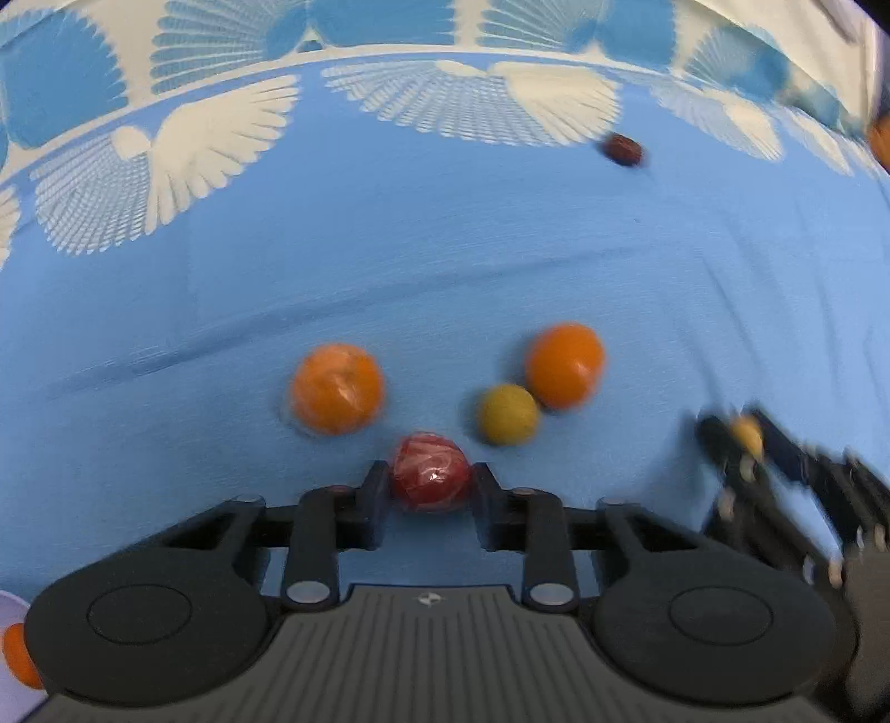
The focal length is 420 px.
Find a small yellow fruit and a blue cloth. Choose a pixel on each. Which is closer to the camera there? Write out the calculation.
Small yellow fruit: at (508, 415), depth ≈ 16.5 cm
Blue cloth: at (445, 267), depth ≈ 21.1 cm
Compare the depths: 16.5 < 21.1
Answer: small yellow fruit
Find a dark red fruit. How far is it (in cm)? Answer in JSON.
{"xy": [623, 149], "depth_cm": 25.1}
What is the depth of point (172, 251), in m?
0.212
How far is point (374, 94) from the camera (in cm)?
27.7
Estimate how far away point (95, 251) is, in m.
0.212
